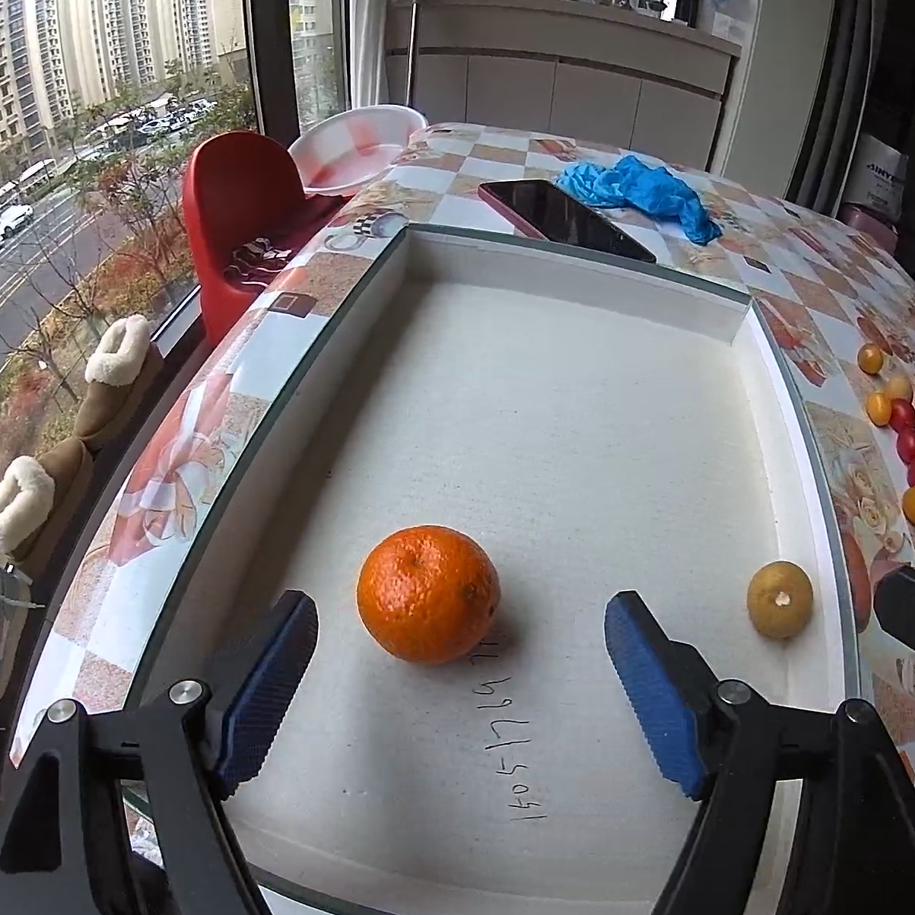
To put the white tray near (601, 421) where the orange near (427, 596) is, should it go right or left in the photo?
1) left
2) right
-> 1
is the orange near (427, 596) too wide for a gripper opening of 5 cm?
1) No
2) Yes
-> 1
Going from the phone near (538, 208) to the white tray near (601, 421), what are the camera-frame left/right, up/down and forward/back distances?
1) 0.0 cm right, 18.8 cm down, 13.0 cm back
2) 0.0 cm right, 18.8 cm up, 13.0 cm back
-> 1
To get to the orange near (427, 596), what vertical direction in the photo does the white tray near (601, 421) need to move in?
1) up
2) down
-> 2
Would carrying the white tray near (601, 421) to the orange near (427, 596) move it farther from the camera or closer to the camera?
1) farther
2) closer
-> 2
